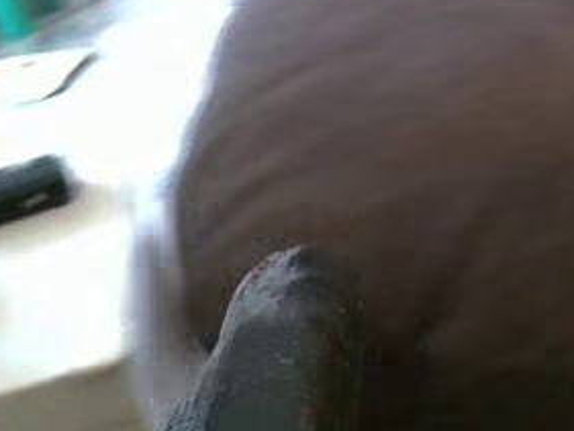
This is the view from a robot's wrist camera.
Q: what is distance of the point at x=307, y=41 to the camera
A: 0.283 meters from the camera.
Q: Between the point at x=327, y=315 and the point at x=346, y=113, how much farther out is the latter?
A: Estimated 0.159 meters.
Q: Estimate depth: the point at x=125, y=411.
A: Depth: 0.541 meters.
Q: Find the depth of the point at x=195, y=172.
A: 0.259 meters.
